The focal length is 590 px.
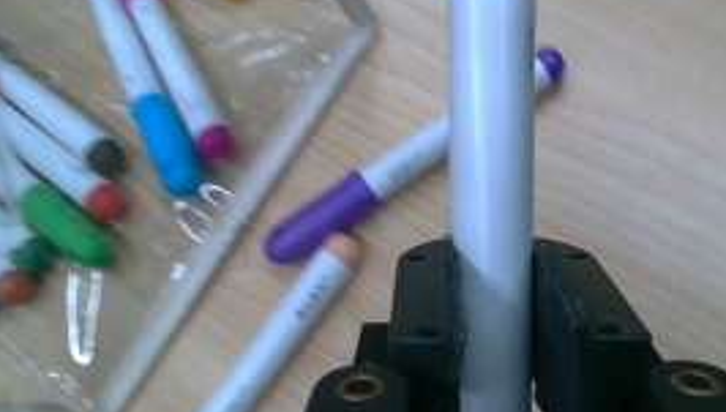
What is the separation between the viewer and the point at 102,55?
29.7 centimetres

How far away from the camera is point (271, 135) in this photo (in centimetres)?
25.8

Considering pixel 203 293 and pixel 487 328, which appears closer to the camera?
pixel 487 328

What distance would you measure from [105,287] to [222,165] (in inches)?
2.74

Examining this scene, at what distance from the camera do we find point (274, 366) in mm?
216

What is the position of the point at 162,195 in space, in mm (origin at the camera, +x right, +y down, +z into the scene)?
(-83, -4, 264)

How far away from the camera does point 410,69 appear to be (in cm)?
25.1

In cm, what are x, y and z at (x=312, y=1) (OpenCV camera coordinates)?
(-2.1, -9.1, 27.5)

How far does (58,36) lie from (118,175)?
0.085 m

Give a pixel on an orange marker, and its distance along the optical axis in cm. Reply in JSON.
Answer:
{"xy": [492, 192], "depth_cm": 9.4}

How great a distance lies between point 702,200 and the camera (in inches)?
7.94

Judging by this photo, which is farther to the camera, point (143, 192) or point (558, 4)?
point (143, 192)

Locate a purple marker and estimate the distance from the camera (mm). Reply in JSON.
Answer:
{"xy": [410, 165], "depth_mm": 224}

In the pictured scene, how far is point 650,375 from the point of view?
6.7 centimetres

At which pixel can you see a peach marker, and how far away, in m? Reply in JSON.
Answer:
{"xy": [266, 350], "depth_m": 0.215}

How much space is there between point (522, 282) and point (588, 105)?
0.151m

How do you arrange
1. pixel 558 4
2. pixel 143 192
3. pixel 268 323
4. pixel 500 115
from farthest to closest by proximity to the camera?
pixel 143 192 > pixel 558 4 > pixel 268 323 > pixel 500 115

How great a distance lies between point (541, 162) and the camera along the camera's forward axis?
223mm

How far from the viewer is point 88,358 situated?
0.249 meters

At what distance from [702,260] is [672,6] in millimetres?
105
